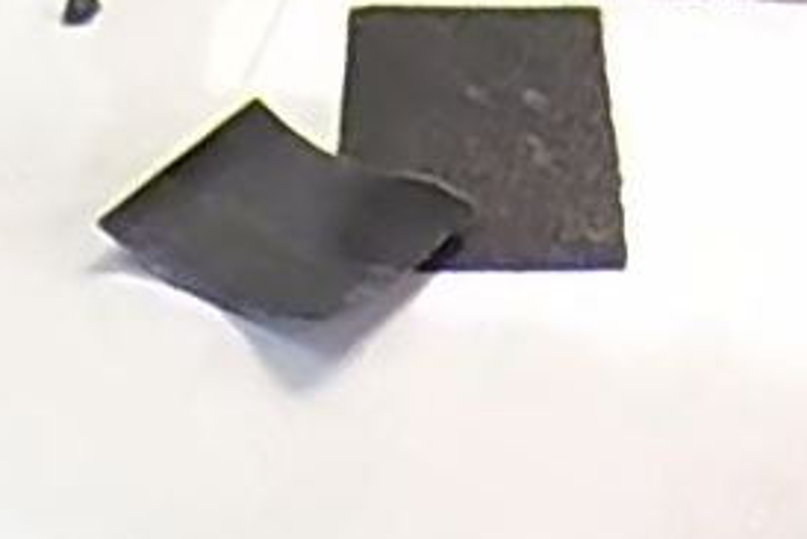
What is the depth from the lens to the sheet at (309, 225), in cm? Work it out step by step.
Edge pixels: (100, 225), (471, 209)
Physical size across the view ≈ 17.6 cm
Size in pixels = √((471 − 100)² + (225 − 209)²) = 371 px
Focal length ≈ 1720 px
Distance from the camera = focal length × physical size / size in pixels = 1720 × 17.6 / 371 = 81.6 cm
